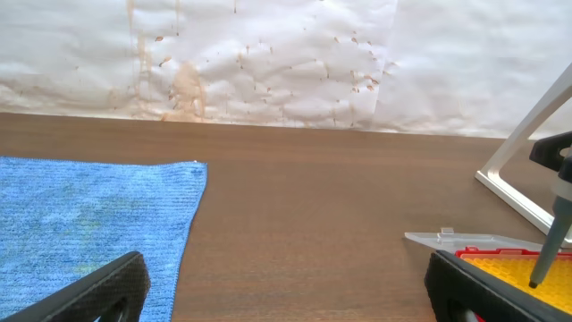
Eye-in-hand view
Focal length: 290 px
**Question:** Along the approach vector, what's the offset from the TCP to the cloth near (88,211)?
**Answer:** Around 19.8 cm forward.

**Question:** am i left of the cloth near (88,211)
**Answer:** No

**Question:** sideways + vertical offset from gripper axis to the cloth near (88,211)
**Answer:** Go 24.6 cm left and 13.4 cm down.

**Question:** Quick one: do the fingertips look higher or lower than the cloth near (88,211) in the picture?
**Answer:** In the picture, the fingertips appear lower than the cloth near (88,211).

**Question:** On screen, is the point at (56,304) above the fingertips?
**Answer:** No.

